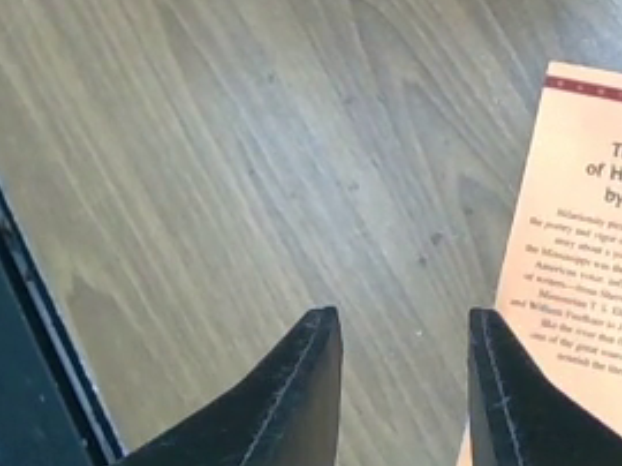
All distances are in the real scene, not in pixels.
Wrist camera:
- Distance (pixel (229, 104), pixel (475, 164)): 111 millimeters
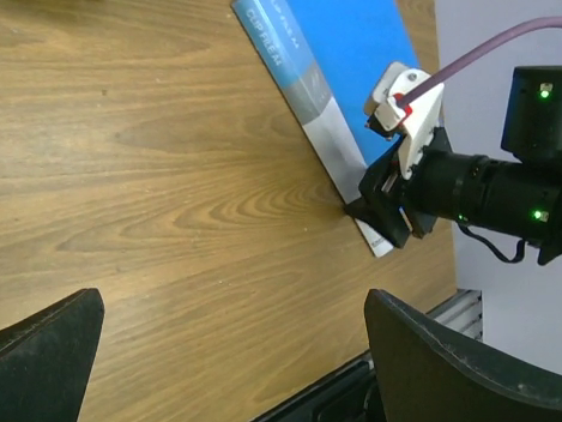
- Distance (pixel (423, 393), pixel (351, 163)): 417 millimeters
